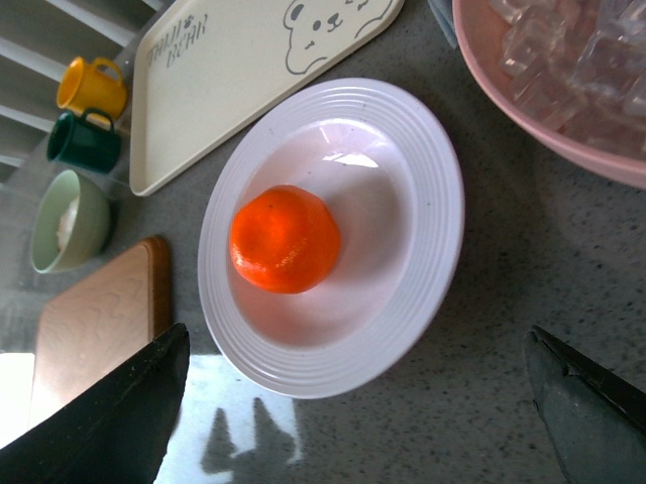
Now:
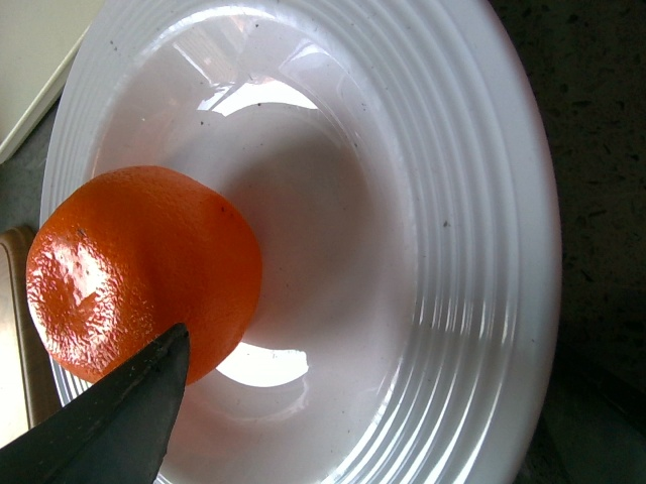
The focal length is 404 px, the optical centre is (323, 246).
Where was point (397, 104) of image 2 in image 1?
[412, 163]
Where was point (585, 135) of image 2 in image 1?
[486, 181]
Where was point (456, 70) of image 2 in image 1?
[434, 151]
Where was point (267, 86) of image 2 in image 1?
[351, 156]
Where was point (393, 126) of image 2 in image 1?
[410, 171]
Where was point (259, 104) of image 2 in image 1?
[344, 165]
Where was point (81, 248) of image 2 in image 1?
[269, 215]
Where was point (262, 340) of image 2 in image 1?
[335, 280]
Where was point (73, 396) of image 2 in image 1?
[213, 318]
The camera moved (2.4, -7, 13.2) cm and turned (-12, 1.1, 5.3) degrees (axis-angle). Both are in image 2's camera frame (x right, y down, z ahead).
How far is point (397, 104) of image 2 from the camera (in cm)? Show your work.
In image 1: (412, 163)
Lens distortion: small
With the camera's turn undone = (412, 163) rotated by (12, -1.1, -5.3) degrees = (397, 62)
Shift in y = 62 − 104 = -42 px
Pixels from centre = 62 − 246 = -184 px
Depth = (focal length × move down − pixels from centre × move ahead) / shift = (404 × (-7) − (-184) × 13.2) / (-42) = (-2828 − (-2428.8)) / (-42) = -399.2 / (-42) = 9.5 cm
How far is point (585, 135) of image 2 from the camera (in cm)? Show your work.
In image 1: (486, 181)
Lens distortion: small
With the camera's turn undone = (486, 181) rotated by (12, -1.1, -5.3) degrees = (476, 75)
Shift in x = 476 − 585 = -109 px
Pixels from centre = 476 − 323 = 153 px
Depth = (focal length × move right − pixels from centre × move ahead) / shift = (404 × 2.4 − 153 × 13.2) / (-109) = (969.6 − 2019.6) / (-109) = -1050 / (-109) = 9.6 cm
